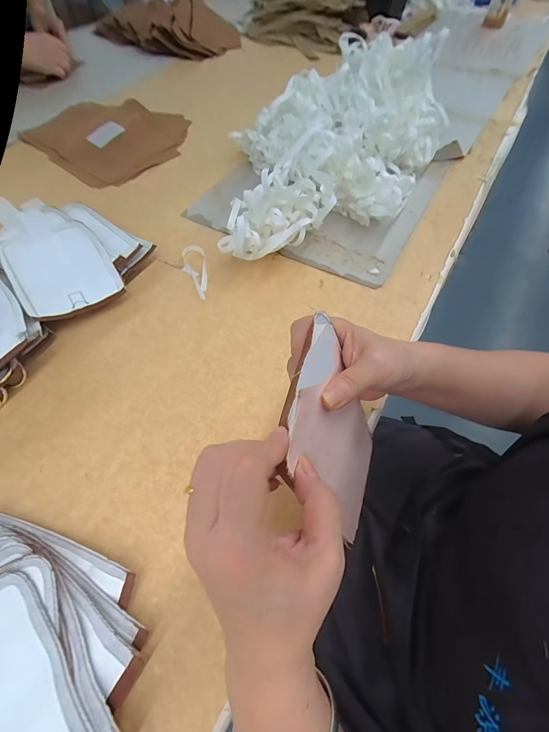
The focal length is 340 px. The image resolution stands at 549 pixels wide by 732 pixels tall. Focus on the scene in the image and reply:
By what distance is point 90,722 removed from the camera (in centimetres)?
22.9

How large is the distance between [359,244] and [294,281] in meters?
0.139

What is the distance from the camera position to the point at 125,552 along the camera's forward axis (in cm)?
31.5

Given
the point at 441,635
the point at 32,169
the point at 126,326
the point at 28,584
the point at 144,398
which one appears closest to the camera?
the point at 441,635

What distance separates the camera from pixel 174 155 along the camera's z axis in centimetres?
66.7

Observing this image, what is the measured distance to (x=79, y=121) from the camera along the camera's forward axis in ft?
2.273

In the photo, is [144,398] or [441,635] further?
[144,398]

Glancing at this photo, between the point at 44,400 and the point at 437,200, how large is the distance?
674 millimetres

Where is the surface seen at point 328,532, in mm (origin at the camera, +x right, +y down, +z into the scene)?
(27, 85, 171)

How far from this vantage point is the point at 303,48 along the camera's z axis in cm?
92.0

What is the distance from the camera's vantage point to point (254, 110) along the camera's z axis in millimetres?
834

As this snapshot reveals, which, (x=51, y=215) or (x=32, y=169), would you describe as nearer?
(x=51, y=215)

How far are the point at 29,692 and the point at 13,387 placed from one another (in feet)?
0.978

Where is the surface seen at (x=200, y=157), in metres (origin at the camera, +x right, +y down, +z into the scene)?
(-0.148, -0.418, 0.675)

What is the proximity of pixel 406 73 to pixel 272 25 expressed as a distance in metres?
0.627

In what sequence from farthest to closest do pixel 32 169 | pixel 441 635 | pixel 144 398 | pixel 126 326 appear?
pixel 32 169, pixel 126 326, pixel 144 398, pixel 441 635

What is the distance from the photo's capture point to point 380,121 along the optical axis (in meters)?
0.504

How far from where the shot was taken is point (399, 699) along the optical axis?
0.307 meters

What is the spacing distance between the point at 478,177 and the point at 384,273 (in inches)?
13.16

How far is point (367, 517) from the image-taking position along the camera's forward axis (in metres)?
0.413

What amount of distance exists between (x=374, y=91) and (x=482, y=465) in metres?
0.605

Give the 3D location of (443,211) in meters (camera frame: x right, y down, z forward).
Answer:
(0.286, -0.262, 0.570)

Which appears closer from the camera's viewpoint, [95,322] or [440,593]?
[440,593]
